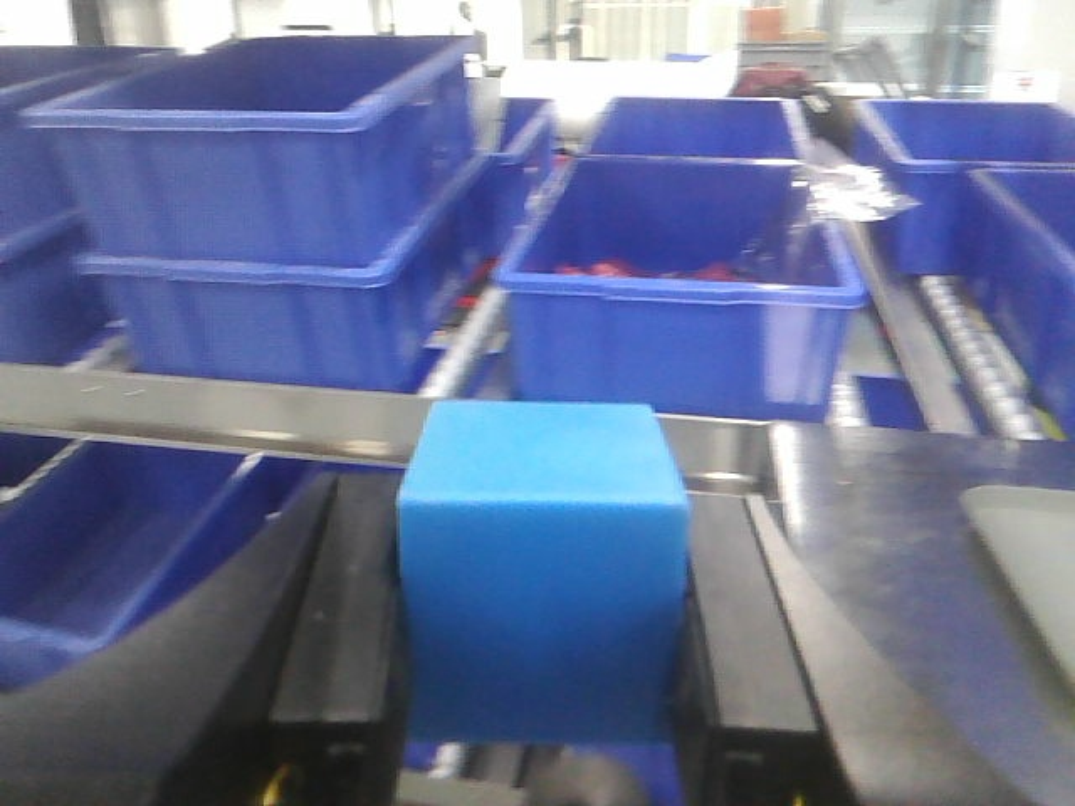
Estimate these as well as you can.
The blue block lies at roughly 10 cm from the camera.
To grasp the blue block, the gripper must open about 3 cm.
